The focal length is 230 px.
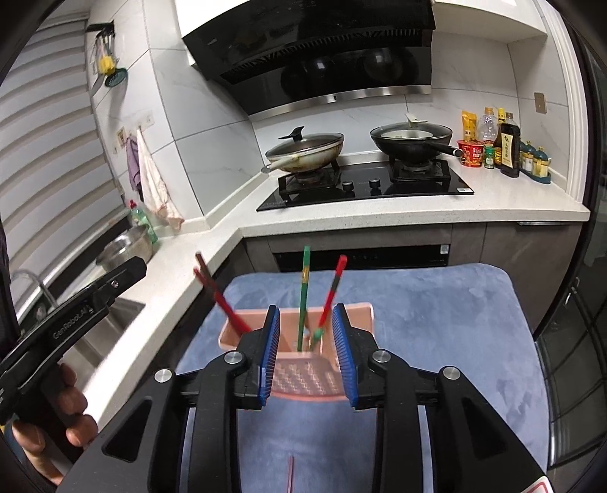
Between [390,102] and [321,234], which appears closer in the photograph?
[321,234]

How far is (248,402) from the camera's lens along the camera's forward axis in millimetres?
65

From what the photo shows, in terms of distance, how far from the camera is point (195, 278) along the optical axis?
0.57 metres

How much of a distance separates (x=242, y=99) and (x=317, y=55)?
418 mm

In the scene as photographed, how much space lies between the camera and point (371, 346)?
3.44 inches

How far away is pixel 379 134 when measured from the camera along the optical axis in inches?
31.40

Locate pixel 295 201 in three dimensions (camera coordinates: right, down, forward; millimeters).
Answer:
(-35, -192, 825)

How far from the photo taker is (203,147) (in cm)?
78.2

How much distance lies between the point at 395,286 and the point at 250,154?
98.2cm

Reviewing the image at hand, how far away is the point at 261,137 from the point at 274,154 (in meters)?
0.40

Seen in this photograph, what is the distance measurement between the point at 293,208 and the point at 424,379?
754 millimetres

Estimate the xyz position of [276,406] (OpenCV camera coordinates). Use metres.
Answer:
(-0.046, 0.241, 0.317)

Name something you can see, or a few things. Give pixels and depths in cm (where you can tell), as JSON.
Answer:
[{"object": "thin loose chopstick", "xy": [291, 474]}, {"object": "pink slotted utensil basket", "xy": [303, 378], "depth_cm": 26.8}, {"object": "green chopstick", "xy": [305, 288]}]

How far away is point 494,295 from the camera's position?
0.35 m

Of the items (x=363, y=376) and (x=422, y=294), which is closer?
(x=363, y=376)

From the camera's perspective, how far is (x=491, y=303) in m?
0.34

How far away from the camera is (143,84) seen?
0.51 metres
